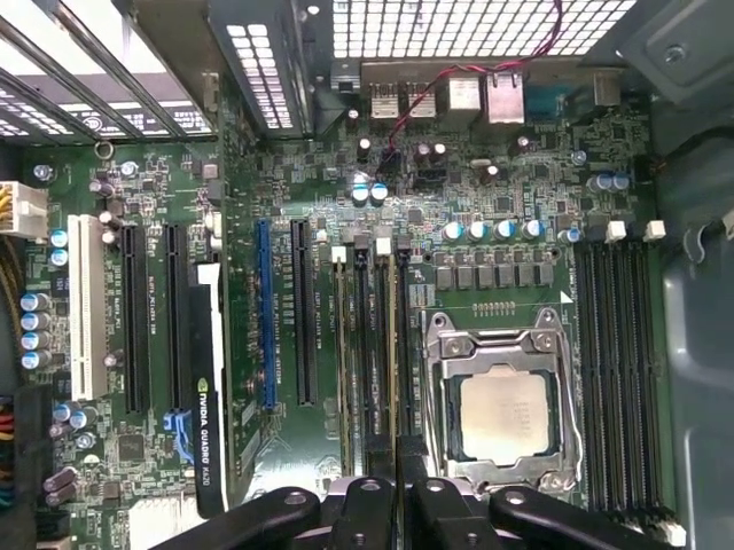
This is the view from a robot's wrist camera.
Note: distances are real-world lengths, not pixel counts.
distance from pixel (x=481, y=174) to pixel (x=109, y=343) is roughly 203 mm
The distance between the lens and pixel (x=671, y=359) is 234 mm.
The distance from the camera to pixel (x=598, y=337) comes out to 234 mm.
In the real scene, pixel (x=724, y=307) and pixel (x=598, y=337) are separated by 55 mm, point to point.
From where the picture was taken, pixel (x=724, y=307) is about 206 mm away.
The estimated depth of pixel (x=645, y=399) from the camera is 230 mm.
